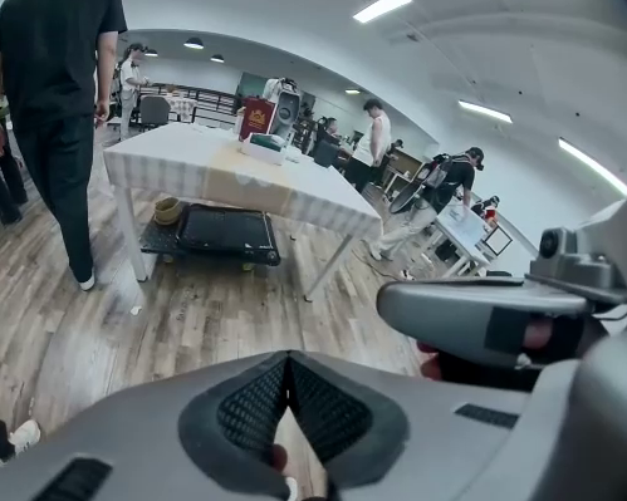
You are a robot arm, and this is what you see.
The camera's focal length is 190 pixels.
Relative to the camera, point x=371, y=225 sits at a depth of 94.2 centimeters.
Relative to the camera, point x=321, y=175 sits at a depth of 109.1 centimeters.
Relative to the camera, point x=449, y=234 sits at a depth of 194.8 centimeters.
